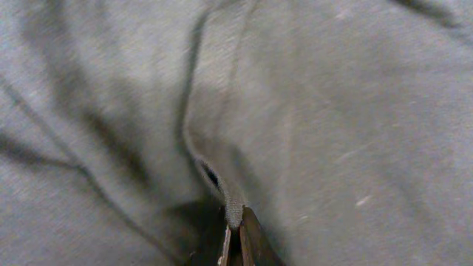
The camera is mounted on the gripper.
Question: Move the jaws to point at the cloth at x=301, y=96: how far each way (metres)? Roughly is fine. Positive means right and up.
Answer: (+0.03, +0.04)

Question: Tell me how much farther the gripper must advance to line up with the cloth. In metres, please. Roughly is fine.
Answer: 0.05

